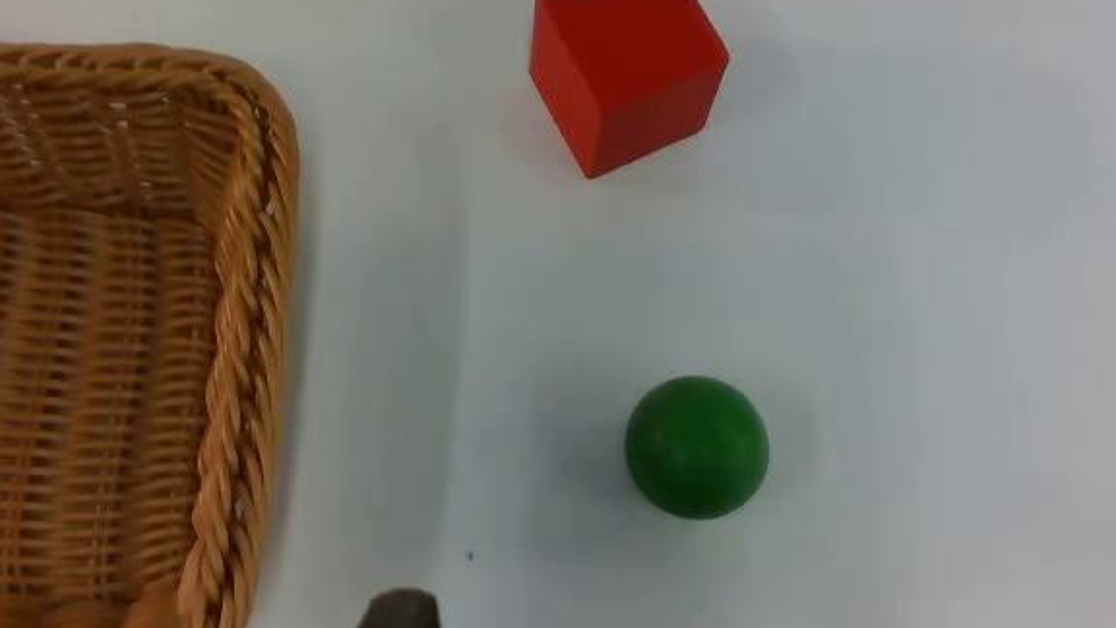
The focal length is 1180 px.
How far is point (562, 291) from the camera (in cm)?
40.7
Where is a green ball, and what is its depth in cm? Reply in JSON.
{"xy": [696, 437], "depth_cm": 34.9}
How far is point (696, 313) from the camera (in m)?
0.41
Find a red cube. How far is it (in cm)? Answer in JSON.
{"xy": [626, 49], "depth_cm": 38.4}
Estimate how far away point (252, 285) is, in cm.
33.8
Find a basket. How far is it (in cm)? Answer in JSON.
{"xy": [84, 204], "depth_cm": 39.9}
